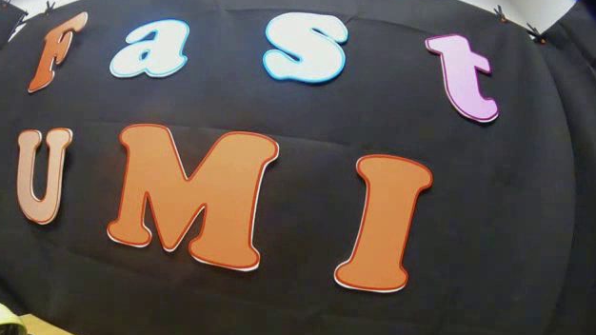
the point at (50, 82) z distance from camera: 68 cm
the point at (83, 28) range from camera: 73 cm
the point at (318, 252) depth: 56 cm
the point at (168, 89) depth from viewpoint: 64 cm
